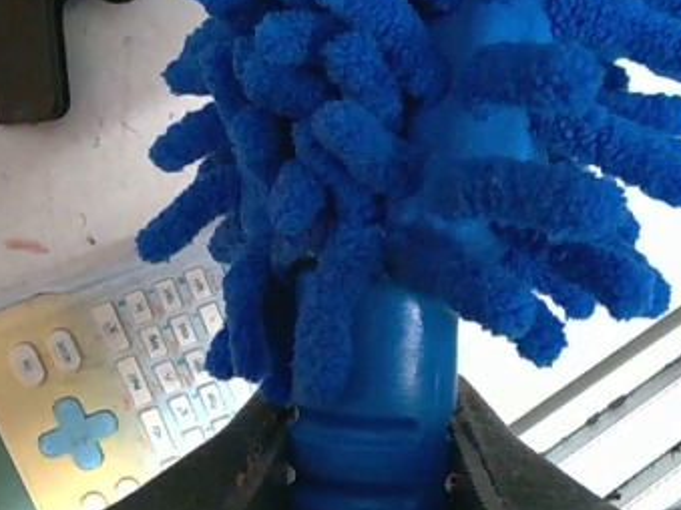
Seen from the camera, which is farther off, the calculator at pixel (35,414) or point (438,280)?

The calculator at pixel (35,414) is deeper.

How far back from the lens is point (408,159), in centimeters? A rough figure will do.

Depth: 10 cm.

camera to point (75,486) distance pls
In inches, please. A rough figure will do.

Maybe 9 in.

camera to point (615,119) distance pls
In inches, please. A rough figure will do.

Roughly 4 in.

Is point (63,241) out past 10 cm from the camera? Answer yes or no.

Yes.

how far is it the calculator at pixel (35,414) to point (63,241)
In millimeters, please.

About 49 mm.

